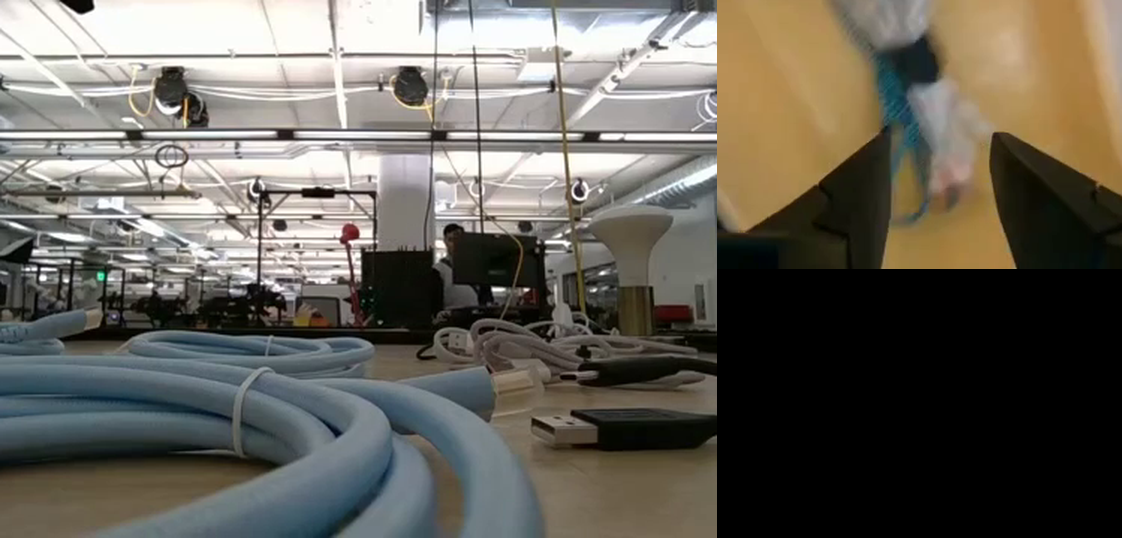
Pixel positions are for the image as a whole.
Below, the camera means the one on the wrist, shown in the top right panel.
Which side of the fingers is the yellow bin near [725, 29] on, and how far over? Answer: From here, 3.4 in to the left.
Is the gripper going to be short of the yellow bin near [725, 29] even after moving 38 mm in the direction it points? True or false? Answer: True
